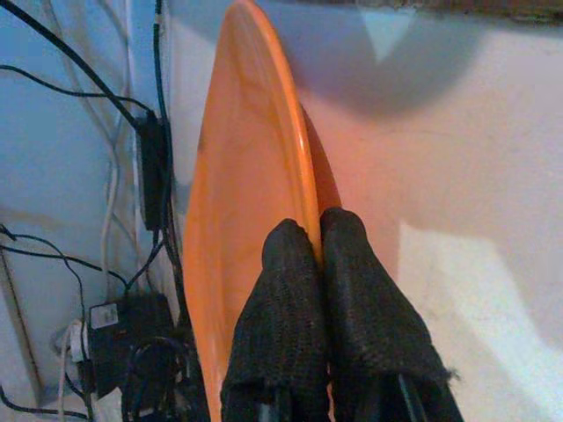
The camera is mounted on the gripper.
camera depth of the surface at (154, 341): 39.4 cm
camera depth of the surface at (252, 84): 15.5 cm
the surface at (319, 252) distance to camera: 9.3 cm
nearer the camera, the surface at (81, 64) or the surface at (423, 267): The surface at (423, 267)
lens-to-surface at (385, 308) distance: 6.5 cm
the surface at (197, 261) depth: 28.6 cm
